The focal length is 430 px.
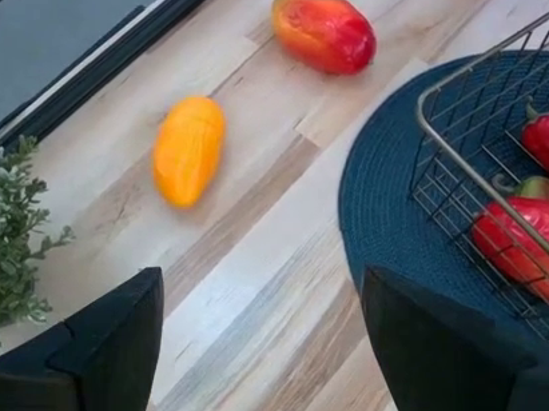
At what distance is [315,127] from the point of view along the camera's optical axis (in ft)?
1.44

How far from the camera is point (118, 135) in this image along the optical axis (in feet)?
1.41

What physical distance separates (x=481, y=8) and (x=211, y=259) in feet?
1.32

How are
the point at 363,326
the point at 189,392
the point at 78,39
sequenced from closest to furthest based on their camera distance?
the point at 189,392 < the point at 363,326 < the point at 78,39

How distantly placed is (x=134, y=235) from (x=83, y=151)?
0.11m

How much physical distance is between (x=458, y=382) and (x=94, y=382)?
5.7 cm

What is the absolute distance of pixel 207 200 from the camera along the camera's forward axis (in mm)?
405

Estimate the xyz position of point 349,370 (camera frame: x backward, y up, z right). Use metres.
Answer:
(-0.354, -0.133, 0.059)

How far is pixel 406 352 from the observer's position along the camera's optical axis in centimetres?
8.7

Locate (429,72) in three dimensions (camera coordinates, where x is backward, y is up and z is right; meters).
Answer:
(-0.466, 0.136, 0.157)

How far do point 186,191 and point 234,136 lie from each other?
0.315ft

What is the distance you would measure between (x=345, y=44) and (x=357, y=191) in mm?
142

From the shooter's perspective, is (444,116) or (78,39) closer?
(444,116)

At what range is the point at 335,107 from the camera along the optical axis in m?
0.45

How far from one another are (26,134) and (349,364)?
0.38 m

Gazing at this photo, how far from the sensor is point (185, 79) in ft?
1.50

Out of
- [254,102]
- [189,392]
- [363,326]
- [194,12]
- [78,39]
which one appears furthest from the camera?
[78,39]

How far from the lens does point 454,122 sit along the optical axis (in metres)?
0.44

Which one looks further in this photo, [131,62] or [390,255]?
[131,62]

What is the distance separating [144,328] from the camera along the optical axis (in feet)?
0.28

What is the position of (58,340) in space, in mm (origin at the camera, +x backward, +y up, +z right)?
(-64, -21, -34)

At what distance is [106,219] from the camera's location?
1.293ft

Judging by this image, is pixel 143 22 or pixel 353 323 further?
pixel 143 22
